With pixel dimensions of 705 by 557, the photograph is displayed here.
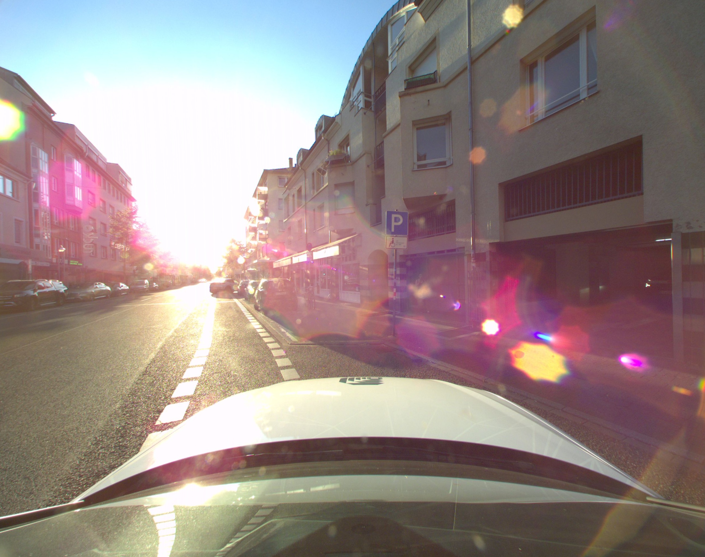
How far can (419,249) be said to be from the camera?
9862 millimetres

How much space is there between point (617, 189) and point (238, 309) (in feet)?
48.8

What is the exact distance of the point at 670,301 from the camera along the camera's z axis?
4295mm

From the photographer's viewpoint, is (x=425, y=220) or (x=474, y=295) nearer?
(x=474, y=295)

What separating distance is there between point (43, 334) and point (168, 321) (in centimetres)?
301

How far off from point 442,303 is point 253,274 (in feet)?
163

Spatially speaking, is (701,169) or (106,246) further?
(106,246)

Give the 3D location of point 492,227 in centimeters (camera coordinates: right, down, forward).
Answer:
(360, -130, 704)

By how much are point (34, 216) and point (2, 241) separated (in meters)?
4.23

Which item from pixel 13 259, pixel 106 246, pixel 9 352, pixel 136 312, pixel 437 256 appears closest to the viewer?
pixel 9 352

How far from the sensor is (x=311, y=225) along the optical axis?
20293 millimetres

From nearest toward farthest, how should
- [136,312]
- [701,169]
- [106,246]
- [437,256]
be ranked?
[701,169], [437,256], [136,312], [106,246]

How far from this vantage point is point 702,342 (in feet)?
13.1

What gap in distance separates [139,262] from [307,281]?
79.2 ft

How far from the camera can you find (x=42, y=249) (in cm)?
2231

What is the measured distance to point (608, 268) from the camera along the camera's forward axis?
10637 millimetres

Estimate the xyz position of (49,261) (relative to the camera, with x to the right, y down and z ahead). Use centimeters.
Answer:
(-2701, -135, 2317)

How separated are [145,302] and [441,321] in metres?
19.7

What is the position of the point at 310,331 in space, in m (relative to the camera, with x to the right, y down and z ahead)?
(-1.41, 1.61, 7.96)

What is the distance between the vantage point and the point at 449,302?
33.8 feet

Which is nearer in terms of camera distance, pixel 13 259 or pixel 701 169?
pixel 701 169

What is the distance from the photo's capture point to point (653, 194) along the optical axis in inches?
175

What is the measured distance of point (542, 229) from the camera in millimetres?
6127
